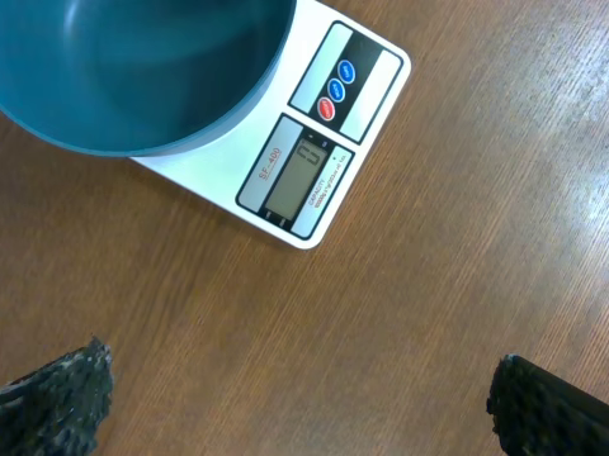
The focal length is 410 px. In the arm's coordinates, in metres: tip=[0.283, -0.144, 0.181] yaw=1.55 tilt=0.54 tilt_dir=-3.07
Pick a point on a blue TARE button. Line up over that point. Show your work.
Blue TARE button: pixel (345, 67)
Where the gripper would land: (320, 300)
Gap right in the image ≈ 0.017 m
Gap up in the image ≈ 0.156 m
Image right, in the arm's axes = (cos(yaw), sin(yaw)) = (cos(1.55), sin(1.55)) = (0.021, 1.000)
Image up, in the arm's axes = (-sin(yaw), cos(yaw)) = (-1.000, 0.021)
Move = gap right × image right + gap up × image up = 0.017 × (0.021, 1.000) + 0.156 × (-1.000, 0.021) = (-0.156, 0.020) m
Target = tip + move = (0.283, -0.144) + (-0.156, 0.020) = (0.127, -0.124) m
Length of the move = √((-0.156)² + 0.020²) = 0.157 m
Lined up before the move (within 0.02 m)? 0.157 ≥ 0.02, so no
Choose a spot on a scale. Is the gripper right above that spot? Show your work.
Scale: pixel (272, 166)
Where the gripper would land: (320, 300)
Gap right in the image ≈ -0.032 m
Gap up in the image ≈ 0.088 m
Image right, in the arm's axes = (cos(yaw), sin(yaw)) = (cos(1.55), sin(1.55)) = (0.021, 1.000)
Image up, in the arm's axes = (-sin(yaw), cos(yaw)) = (-1.000, 0.021)
Move = gap right × image right + gap up × image up = -0.032 × (0.021, 1.000) + 0.088 × (-1.000, 0.021) = (-0.089, -0.030) m
Target = tip + move = (0.283, -0.144) + (-0.089, -0.030) = (0.194, -0.174) m
Length of the move = √((-0.089)² + (-0.030)²) = 0.094 m
Lined up (within 0.02 m)? 0.094 ≥ 0.02, so no
